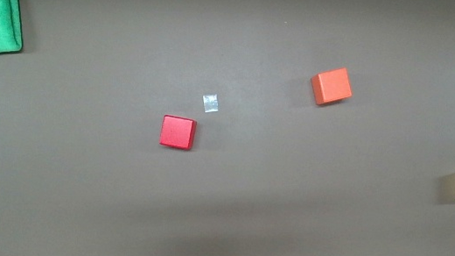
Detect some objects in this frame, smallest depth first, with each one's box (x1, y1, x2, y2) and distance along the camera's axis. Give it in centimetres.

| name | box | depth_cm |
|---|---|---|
| red cube | [159, 115, 197, 150] | 55.4 |
| orange cube | [311, 68, 353, 105] | 56.5 |
| small silver square | [203, 94, 219, 112] | 60.3 |

